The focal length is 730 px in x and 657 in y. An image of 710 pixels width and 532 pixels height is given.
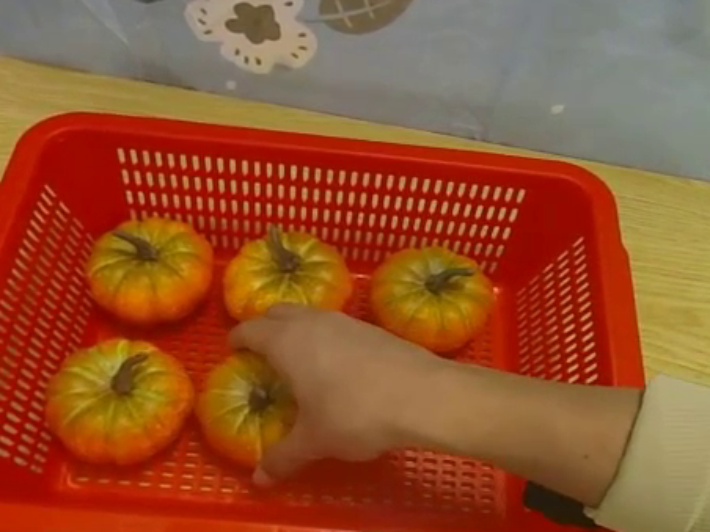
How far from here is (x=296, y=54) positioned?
0.56m

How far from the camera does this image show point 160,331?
1.527ft

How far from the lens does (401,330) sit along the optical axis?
1.458 ft

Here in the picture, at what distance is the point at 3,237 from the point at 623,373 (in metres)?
0.33

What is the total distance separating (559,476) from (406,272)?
21.0 cm

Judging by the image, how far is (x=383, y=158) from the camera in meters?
0.45

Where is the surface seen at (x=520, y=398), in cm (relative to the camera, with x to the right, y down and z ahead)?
(6.5, 5.8, 28.4)

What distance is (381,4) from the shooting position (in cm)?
51.9

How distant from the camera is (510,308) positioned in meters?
0.49

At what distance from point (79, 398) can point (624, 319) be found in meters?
0.30

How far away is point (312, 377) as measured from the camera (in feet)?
1.07

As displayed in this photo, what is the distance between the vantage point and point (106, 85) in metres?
0.61

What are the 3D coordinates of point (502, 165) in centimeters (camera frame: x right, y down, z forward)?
(8.9, -6.6, 45.0)

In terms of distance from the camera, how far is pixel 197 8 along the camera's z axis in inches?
21.39

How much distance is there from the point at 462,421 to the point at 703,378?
278 mm

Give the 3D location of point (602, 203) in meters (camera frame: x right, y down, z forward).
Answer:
(0.145, -0.039, 0.433)

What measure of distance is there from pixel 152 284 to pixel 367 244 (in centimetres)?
14.6
